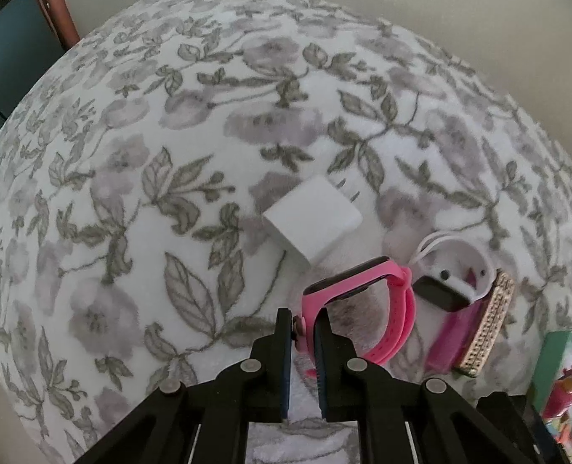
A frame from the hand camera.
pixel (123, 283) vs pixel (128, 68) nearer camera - Pixel (123, 283)
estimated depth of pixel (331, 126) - 19.4 cm
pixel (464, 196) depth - 17.6 cm
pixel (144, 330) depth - 14.5 cm
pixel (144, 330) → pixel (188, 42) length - 32.9 cm
